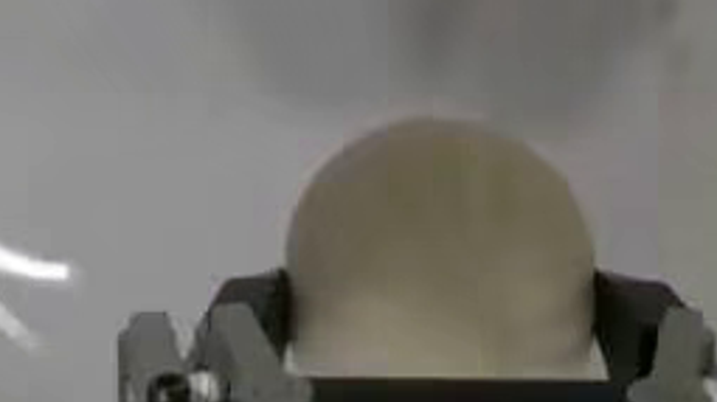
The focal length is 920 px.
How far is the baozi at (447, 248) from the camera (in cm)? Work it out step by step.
Actual span ≈ 7.3 cm
Opposite edges: (285, 248), (594, 248)
Span in pixels = 594 - 285 = 309 px
Distance = focal length × actual span / span in pixels = 920 × 7.3 / 309 = 21.7 cm
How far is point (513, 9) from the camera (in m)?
0.316
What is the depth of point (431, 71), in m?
0.315
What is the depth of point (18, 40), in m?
0.294
